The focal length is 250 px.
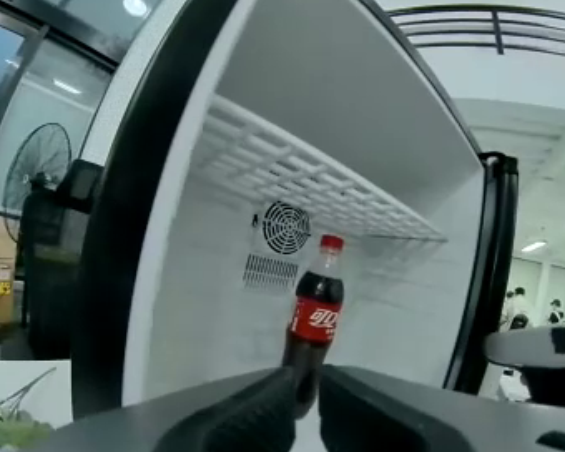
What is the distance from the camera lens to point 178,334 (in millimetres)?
290

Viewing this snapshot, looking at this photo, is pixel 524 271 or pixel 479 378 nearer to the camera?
pixel 479 378

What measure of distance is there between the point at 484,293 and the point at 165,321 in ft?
1.390

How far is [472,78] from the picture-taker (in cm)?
144.5

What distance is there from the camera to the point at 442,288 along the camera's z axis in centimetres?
31.3

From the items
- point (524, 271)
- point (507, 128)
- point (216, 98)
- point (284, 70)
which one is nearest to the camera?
point (216, 98)

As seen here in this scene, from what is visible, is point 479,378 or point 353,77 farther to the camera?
point 479,378

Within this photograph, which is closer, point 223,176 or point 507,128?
point 223,176

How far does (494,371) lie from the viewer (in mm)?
266

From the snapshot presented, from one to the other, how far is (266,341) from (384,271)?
22.8cm

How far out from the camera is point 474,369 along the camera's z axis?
257mm

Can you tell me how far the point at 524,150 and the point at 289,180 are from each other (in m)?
3.034

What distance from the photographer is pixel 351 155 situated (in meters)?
0.346

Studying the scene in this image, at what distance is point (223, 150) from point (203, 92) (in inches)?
4.42

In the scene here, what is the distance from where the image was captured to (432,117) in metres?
0.242

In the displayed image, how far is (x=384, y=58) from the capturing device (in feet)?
0.628

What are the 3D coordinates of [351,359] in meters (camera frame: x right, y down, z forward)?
(0.121, 0.240, 0.401)

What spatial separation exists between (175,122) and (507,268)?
0.408 metres

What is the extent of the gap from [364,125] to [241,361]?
359mm

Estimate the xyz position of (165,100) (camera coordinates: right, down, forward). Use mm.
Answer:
(-49, -52, 95)

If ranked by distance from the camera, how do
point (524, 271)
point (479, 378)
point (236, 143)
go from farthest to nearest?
point (524, 271)
point (479, 378)
point (236, 143)

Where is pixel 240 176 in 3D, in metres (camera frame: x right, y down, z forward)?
(-0.048, -0.055, 0.281)

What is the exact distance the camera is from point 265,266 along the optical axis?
1.177 ft
